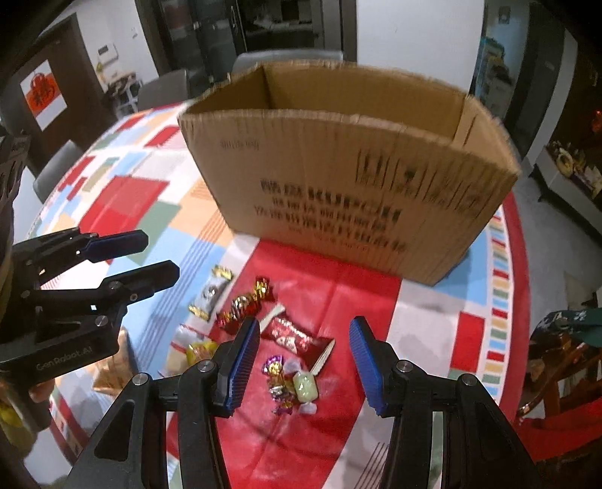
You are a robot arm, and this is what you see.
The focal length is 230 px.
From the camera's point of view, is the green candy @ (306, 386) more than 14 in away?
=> No
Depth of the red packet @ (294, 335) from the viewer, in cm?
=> 18.6 cm
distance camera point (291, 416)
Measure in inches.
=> 6.6 in
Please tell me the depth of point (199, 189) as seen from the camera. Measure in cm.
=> 31.5 cm
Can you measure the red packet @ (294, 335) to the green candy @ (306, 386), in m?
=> 0.045 m
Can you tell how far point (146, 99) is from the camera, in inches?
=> 24.9 in
